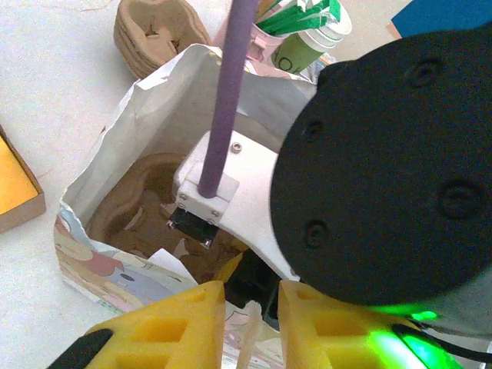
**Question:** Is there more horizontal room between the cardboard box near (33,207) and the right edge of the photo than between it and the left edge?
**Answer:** yes

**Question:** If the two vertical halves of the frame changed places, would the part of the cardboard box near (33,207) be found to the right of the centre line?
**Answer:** yes

